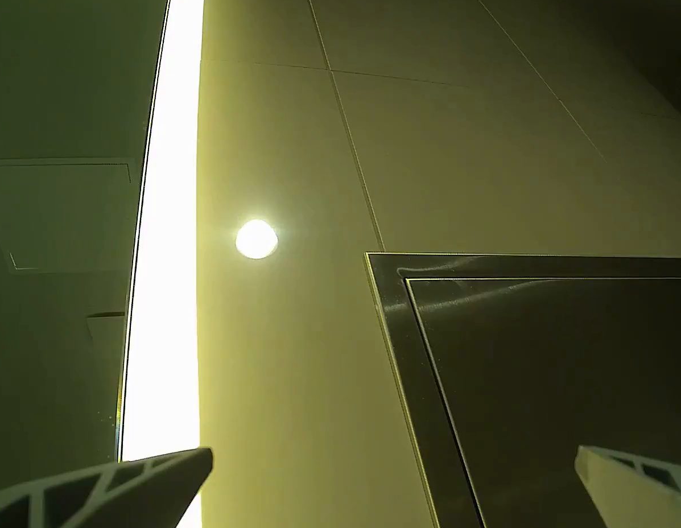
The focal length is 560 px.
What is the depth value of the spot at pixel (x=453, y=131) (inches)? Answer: 22.7
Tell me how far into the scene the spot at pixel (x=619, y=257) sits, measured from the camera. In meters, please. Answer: 0.478
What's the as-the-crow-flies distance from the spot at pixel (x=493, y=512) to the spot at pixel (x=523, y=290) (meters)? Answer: 0.187
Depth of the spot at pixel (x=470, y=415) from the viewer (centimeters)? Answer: 33.2
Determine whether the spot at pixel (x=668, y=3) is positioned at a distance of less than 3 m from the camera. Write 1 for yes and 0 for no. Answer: 1
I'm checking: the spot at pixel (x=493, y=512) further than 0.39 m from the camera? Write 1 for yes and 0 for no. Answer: 0
